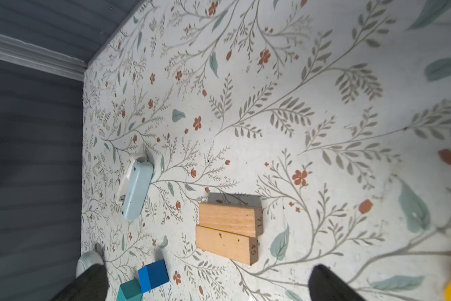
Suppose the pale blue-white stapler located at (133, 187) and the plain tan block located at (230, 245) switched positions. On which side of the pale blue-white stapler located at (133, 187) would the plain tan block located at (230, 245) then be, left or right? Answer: left
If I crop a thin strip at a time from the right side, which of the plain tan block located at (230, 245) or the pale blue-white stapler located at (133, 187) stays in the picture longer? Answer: the pale blue-white stapler
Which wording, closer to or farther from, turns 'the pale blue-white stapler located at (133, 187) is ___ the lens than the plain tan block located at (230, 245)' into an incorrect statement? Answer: closer to
